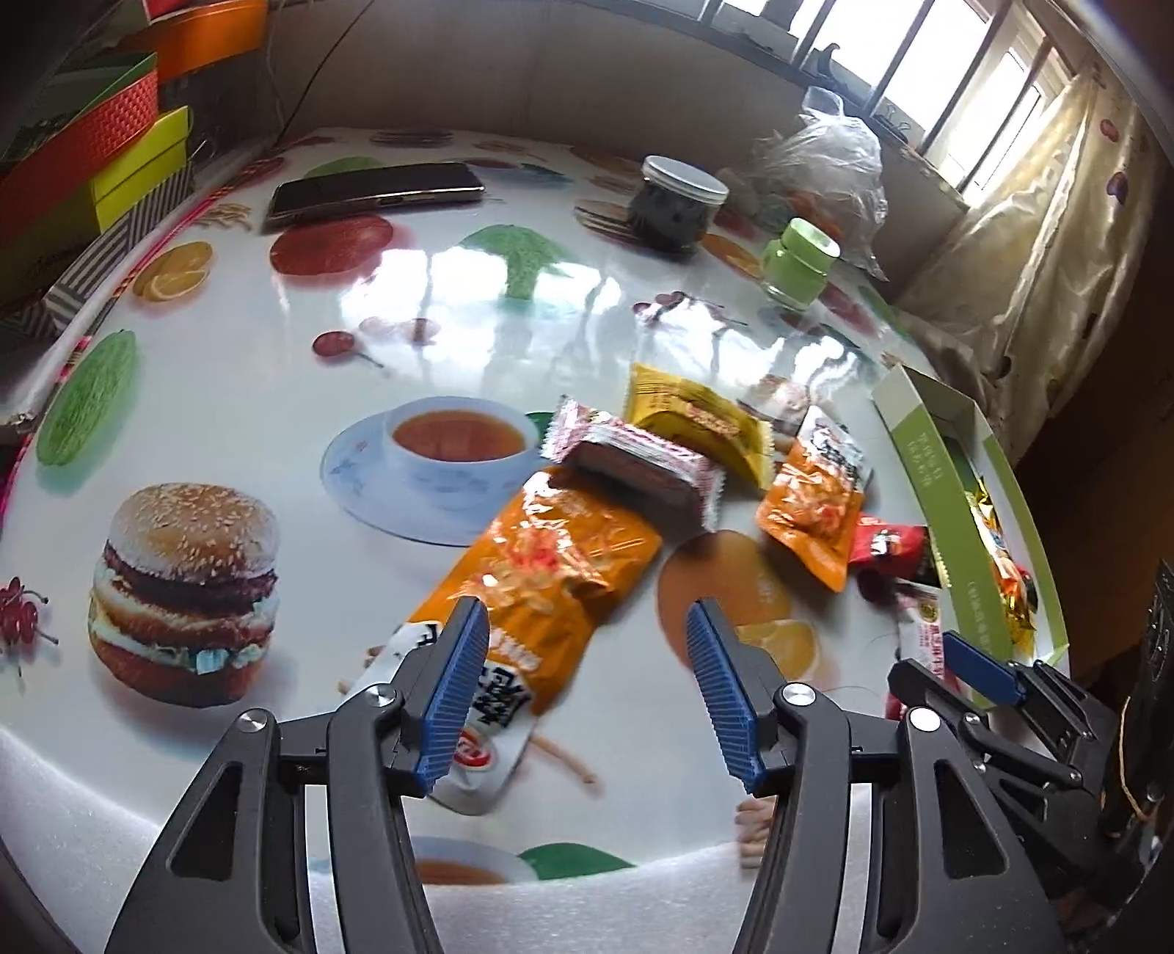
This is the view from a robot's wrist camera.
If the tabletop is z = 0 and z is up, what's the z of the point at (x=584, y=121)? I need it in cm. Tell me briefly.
Relative to the tabletop, the height of the point at (x=584, y=121) is 2.9 cm.
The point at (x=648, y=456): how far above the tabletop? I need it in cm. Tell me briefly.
Measured up from the tabletop, the point at (x=648, y=456) is at 1.9 cm.
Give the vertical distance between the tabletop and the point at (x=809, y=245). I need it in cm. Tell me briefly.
Measured up from the tabletop, the point at (x=809, y=245) is at 5.6 cm.
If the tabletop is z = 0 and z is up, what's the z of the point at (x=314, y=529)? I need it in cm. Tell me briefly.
Measured up from the tabletop, the point at (x=314, y=529) is at 0.0 cm.
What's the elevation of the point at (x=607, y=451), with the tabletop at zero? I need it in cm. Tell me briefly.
The point at (x=607, y=451) is 1.6 cm above the tabletop.
